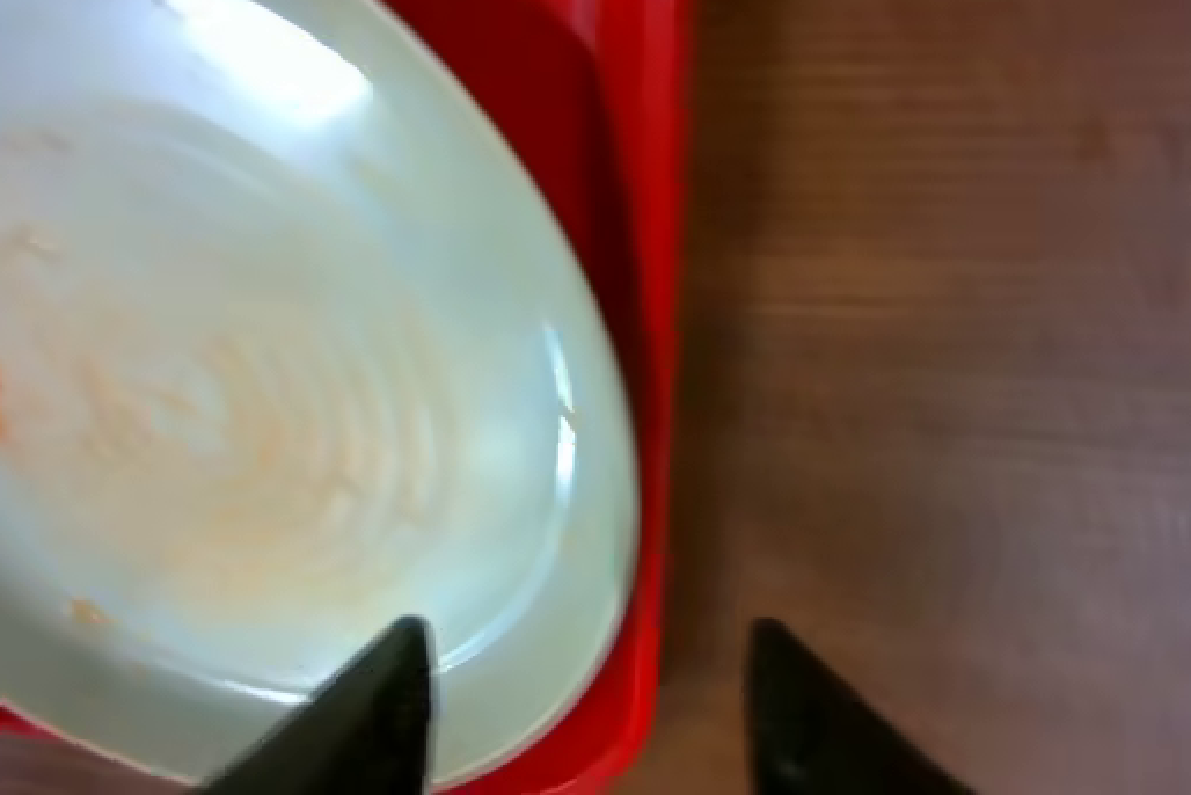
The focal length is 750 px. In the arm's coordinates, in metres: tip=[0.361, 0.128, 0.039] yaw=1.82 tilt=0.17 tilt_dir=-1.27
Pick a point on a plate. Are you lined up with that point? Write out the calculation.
Plate: pixel (202, 378)
Where the gripper would land: (626, 489)
Offset right in the picture ≈ -0.083 m
Offset up in the picture ≈ 0.010 m
Picture right, in the arm's axes = (cos(yaw), sin(yaw)) = (cos(1.82), sin(1.82)) = (-0.247, 0.969)
Picture up, in the arm's axes = (-sin(yaw), cos(yaw)) = (-0.969, -0.247)
Move = offset right × picture right + offset up × picture up = -0.083 × (-0.247, 0.969) + 0.010 × (-0.969, -0.247) = (0.011, -0.083) m
Target = tip + move = (0.361, 0.128) + (0.011, -0.083) = (0.372, 0.045) m
Distance to move = √(0.011² + (-0.083)²) = 0.084 m
Lined up (within 0.02 m)? 0.084 ≥ 0.02, so no
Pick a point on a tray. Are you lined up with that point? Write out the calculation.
Tray: pixel (645, 286)
Where the gripper would land: (626, 489)
Offset right in the picture ≈ 0.002 m
Offset up in the picture ≈ 0.035 m
Picture right, in the arm's axes = (cos(yaw), sin(yaw)) = (cos(1.82), sin(1.82)) = (-0.247, 0.969)
Picture up, in the arm's axes = (-sin(yaw), cos(yaw)) = (-0.969, -0.247)
Move = offset right × picture right + offset up × picture up = 0.002 × (-0.247, 0.969) + 0.035 × (-0.969, -0.247) = (-0.034, -0.007) m
Target = tip + move = (0.361, 0.128) + (-0.034, -0.007) = (0.327, 0.121) m
Distance to move = √((-0.034)² + (-0.007)²) = 0.035 m
Lined up (within 0.02 m)? 0.035 ≥ 0.02, so no
